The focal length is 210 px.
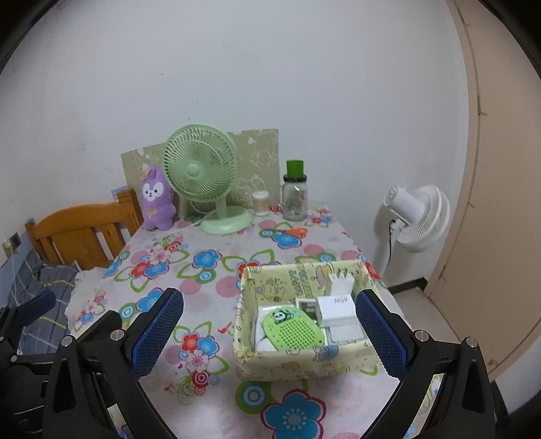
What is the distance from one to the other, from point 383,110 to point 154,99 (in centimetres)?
84.5

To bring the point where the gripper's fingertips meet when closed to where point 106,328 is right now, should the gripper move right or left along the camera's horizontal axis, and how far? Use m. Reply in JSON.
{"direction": "left", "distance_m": 0.107}

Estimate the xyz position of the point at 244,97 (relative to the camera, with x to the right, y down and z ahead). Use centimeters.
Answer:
(-7.9, -44.0, 57.6)

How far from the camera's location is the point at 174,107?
0.559m

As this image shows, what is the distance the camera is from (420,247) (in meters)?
0.618

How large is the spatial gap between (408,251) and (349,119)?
54.9 centimetres

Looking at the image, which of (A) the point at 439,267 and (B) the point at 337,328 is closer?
(B) the point at 337,328

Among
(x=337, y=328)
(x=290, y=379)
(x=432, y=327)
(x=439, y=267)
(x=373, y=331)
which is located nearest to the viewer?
(x=373, y=331)

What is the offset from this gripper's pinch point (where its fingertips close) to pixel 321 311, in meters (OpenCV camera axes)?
(0.072, 0.076, 0.143)

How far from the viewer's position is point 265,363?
189 mm

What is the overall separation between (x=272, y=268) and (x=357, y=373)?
215 mm

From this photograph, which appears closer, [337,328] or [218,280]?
[337,328]

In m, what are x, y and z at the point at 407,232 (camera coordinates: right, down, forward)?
(0.537, 0.003, 0.676)

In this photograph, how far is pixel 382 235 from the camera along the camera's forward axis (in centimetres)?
90.7

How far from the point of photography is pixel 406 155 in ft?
2.360

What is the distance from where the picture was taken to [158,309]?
8.4 centimetres

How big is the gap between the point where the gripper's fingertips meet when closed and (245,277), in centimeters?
18.0

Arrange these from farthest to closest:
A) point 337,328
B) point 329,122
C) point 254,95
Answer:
1. point 329,122
2. point 254,95
3. point 337,328

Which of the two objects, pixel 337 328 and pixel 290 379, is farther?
pixel 337 328

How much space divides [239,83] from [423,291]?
5.369 feet

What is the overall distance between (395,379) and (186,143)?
0.633 m

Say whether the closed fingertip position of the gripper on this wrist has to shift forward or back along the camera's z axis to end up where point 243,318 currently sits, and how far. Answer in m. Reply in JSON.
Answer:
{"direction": "forward", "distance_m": 0.117}

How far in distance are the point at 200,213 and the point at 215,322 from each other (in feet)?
1.604

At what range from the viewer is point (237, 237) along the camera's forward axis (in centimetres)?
58.9

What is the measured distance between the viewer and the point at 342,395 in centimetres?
20.7

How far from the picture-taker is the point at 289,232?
594mm

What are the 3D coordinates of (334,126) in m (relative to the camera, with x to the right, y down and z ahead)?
(0.233, -0.374, 0.650)
